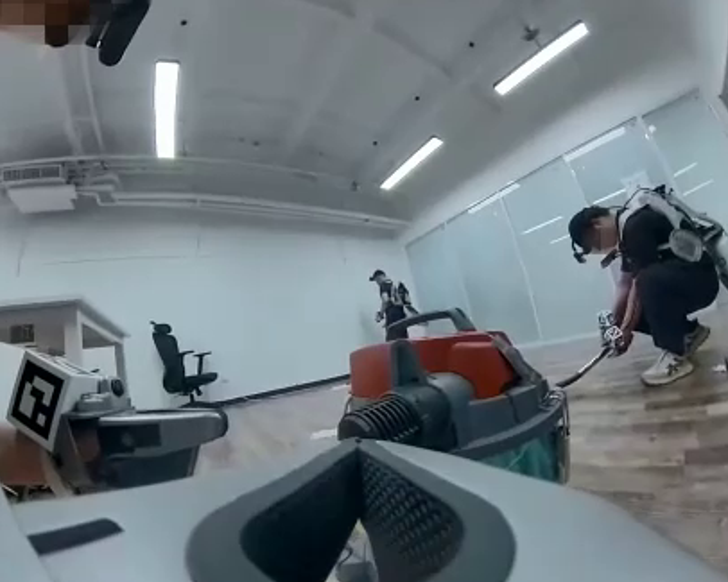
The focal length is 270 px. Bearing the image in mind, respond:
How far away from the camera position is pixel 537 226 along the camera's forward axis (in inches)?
136.80

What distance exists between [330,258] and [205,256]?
2.11 meters

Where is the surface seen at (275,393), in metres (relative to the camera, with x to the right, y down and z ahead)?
(-1.304, 1.486, 3.677)

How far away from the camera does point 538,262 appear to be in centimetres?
347.7

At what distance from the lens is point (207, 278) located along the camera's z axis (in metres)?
3.65

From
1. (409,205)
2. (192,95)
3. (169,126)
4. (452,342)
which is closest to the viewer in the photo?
(452,342)

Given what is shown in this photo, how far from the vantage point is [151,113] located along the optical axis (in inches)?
102.90

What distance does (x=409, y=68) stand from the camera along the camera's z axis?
10.132 feet

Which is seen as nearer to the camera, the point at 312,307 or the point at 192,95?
the point at 192,95

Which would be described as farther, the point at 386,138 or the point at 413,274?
the point at 413,274

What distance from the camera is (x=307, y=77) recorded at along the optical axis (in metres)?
3.02

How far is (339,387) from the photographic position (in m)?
3.49

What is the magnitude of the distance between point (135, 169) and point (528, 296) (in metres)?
5.87

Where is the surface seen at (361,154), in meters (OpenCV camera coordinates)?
(-0.042, -2.460, 4.673)

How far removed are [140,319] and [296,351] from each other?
2.29 m

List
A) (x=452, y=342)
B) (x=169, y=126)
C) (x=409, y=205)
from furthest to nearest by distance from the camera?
(x=409, y=205) > (x=169, y=126) > (x=452, y=342)

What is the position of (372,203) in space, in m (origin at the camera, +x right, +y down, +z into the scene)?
(0.170, -1.831, 5.554)

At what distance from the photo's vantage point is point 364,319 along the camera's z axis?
486.5cm

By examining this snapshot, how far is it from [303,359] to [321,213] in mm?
2412

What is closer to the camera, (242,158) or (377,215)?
(242,158)

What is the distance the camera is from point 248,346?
368.4 cm

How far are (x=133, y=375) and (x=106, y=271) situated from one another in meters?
1.49

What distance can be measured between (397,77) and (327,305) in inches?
141.25
